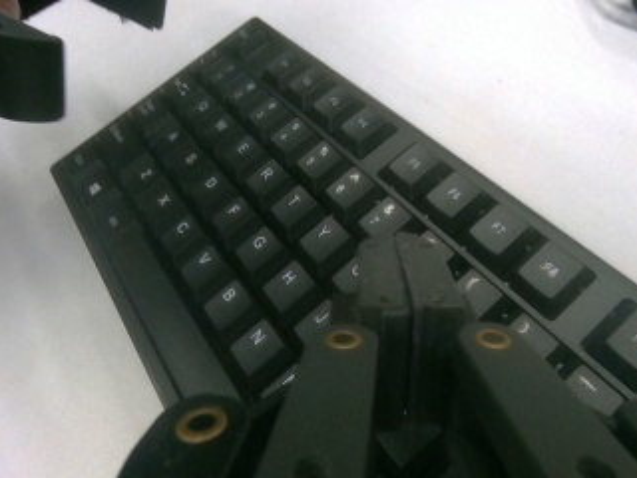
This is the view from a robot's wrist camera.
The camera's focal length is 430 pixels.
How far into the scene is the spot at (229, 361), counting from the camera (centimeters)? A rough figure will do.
14 centimeters
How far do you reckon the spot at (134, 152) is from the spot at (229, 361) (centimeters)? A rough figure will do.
11 centimeters
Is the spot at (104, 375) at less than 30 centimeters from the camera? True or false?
True
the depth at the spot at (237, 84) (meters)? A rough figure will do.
0.20 meters
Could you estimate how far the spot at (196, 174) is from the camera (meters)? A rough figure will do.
0.18 meters
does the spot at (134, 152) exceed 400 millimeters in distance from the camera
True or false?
False
